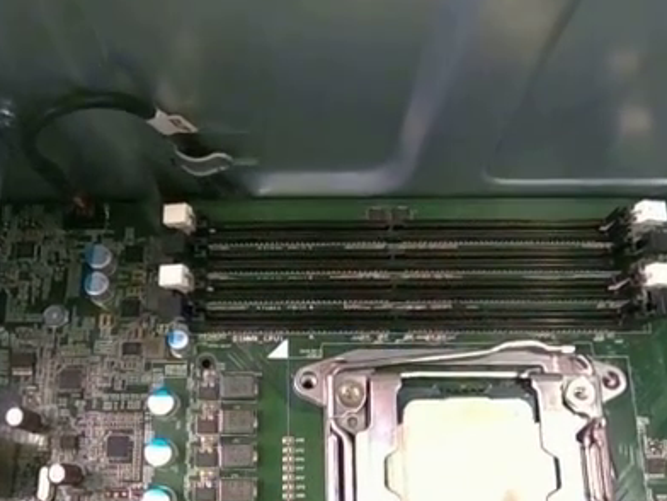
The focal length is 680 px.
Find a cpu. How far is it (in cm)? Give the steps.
Position in the image: (475, 476)
Edges: (387, 474), (555, 474)
Span in the image = 555 - 387 = 168 px
Real span ≈ 4.9 cm
Depth = focal length * real span / span in the image = 680 * 4.9 / 168 = 19.8 cm
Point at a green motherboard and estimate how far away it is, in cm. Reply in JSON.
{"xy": [244, 333], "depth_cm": 21.6}
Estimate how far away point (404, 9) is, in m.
0.148
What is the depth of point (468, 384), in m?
0.206
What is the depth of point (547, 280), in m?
0.216
